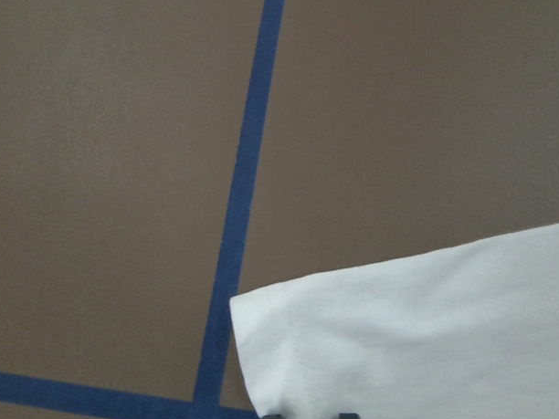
Give me the range from the camera to the surface at (182, 155). (in m)
0.189 meters
Depth reading at the surface at (366, 106), in m?
0.195 meters
How much distance lies between the surface at (282, 373) and the surface at (201, 214), point to point, in m?
0.072 meters
